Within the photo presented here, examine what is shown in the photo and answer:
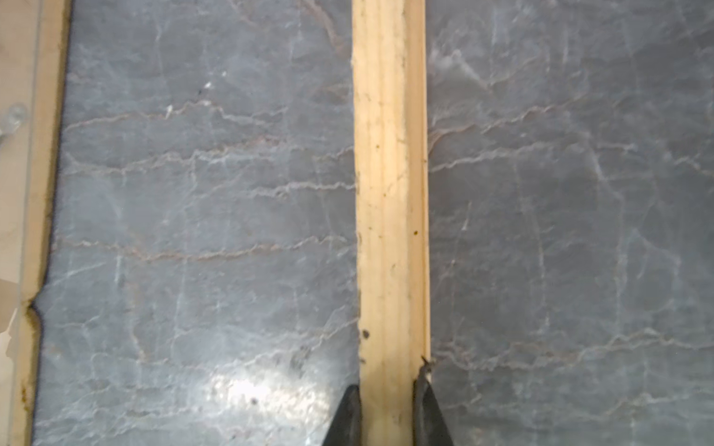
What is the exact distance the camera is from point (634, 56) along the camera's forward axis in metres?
0.09

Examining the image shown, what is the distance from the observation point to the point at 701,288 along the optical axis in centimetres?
8.7

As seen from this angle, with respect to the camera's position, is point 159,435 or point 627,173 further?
point 159,435

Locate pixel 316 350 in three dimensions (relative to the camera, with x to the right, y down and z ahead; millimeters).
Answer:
(-13, 40, 109)

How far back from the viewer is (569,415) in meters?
0.10

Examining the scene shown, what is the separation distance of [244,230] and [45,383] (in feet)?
0.30

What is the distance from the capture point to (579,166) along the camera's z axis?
92 millimetres

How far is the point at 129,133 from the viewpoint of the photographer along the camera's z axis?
118 mm

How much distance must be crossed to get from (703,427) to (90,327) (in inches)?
8.11

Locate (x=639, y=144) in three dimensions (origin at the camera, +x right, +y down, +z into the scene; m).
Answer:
(0.087, -0.023, 0.089)

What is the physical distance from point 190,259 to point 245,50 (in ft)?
0.23

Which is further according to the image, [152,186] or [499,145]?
[152,186]

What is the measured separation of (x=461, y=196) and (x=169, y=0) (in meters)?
0.12

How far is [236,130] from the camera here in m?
0.11

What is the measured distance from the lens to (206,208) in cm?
11.4

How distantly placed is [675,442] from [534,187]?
0.09 m

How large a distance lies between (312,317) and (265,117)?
0.212ft

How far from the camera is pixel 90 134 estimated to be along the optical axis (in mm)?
120

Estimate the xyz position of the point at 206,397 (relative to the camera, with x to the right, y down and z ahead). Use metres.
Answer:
(-0.052, 0.057, 0.116)

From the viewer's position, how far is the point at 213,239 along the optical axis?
11.4cm
